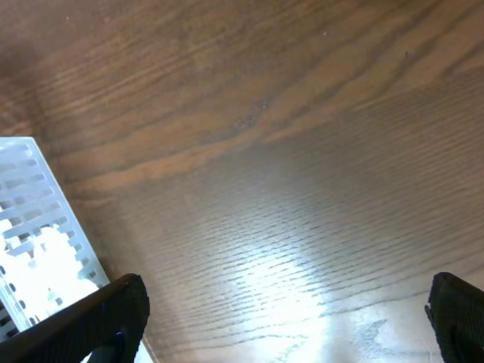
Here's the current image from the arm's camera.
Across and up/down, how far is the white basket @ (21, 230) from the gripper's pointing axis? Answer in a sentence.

Move 19.6 centimetres left and 6.4 centimetres down.

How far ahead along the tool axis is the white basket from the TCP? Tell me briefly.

The white basket: 13.2 centimetres.

